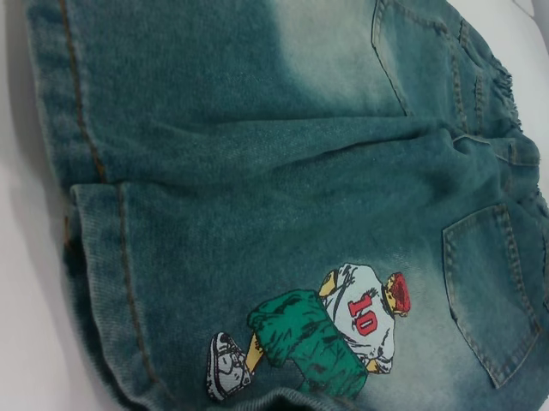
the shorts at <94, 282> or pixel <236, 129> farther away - pixel <236, 129>
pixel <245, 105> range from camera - 25 cm
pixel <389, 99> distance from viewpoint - 36 cm
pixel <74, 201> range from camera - 17 cm
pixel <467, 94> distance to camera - 46 cm
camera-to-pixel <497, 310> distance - 39 cm
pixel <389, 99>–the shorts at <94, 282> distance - 26 cm
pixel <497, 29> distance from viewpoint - 64 cm
